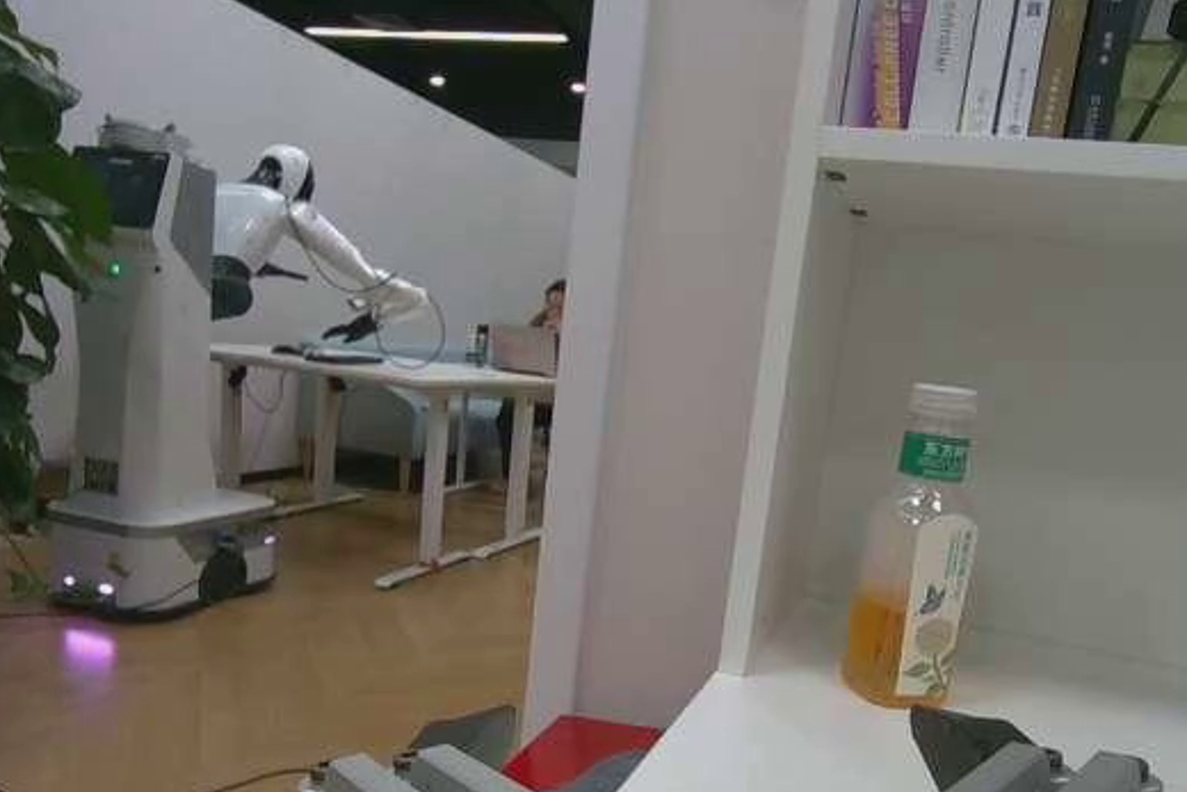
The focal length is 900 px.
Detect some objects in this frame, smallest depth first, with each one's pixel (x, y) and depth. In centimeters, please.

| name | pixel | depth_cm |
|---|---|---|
| plastic juice bottle | [905, 633] | 55.5 |
| white mobile robot | [144, 526] | 244.3 |
| white desk | [439, 382] | 307.9 |
| laptop | [514, 348] | 443.6 |

